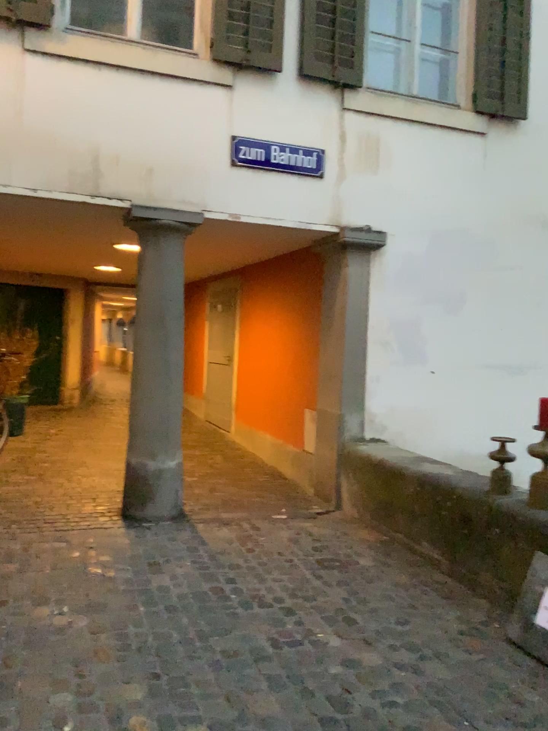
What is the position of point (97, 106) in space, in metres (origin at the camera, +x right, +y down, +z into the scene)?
(-1.20, -1.72, 4.12)

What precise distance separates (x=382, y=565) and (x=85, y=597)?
5.79 feet

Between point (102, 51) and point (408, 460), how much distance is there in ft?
11.6

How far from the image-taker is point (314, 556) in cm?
384

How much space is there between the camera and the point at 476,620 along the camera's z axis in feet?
10.2

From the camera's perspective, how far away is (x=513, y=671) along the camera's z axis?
2658 millimetres

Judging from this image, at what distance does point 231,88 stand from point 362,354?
2.27 meters

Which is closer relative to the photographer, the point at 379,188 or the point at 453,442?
the point at 453,442

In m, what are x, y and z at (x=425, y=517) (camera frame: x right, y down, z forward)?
(0.99, 1.03, 3.93)

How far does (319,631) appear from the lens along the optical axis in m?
2.88

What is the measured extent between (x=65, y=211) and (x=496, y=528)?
3.64 meters

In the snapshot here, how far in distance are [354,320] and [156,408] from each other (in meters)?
1.73

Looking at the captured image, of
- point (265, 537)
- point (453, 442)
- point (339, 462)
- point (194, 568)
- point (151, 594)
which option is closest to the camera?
point (151, 594)

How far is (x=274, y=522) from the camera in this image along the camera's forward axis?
14.5ft

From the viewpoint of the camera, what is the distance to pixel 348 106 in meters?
4.81

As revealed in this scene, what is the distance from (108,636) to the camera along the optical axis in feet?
8.80

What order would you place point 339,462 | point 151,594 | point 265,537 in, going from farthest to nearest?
1. point 339,462
2. point 265,537
3. point 151,594

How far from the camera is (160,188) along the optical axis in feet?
14.0

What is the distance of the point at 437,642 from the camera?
2854 mm

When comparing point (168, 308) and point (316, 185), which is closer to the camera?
point (168, 308)

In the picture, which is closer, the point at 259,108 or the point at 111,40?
the point at 111,40

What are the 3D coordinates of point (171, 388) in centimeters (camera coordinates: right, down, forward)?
(-74, 22, 439)

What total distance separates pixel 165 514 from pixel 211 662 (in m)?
1.91
